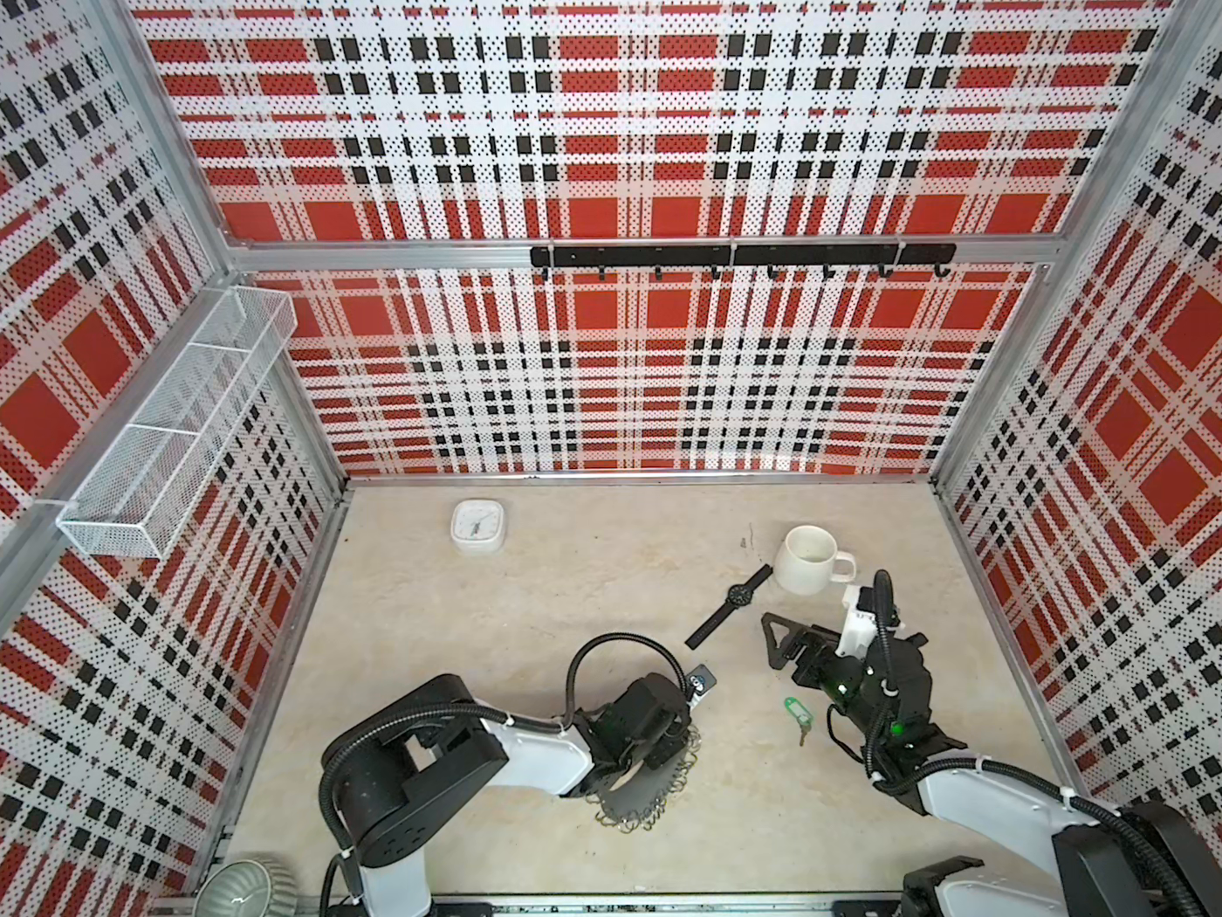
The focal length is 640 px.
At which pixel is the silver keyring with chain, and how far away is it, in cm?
(628, 812), 83.8 cm
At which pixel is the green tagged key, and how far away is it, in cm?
(799, 713), 93.1 cm
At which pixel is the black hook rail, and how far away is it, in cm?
(717, 258), 91.6 cm
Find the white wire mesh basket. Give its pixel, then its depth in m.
(127, 506), 0.690 m
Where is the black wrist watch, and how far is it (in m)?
(738, 596), 1.065 m
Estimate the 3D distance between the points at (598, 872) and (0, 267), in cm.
89.8
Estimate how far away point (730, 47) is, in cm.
75.0
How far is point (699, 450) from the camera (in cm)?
127.9
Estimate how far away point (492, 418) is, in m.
1.198
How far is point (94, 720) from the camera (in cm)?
70.2
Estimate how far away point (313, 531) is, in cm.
122.1
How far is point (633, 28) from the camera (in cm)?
73.3
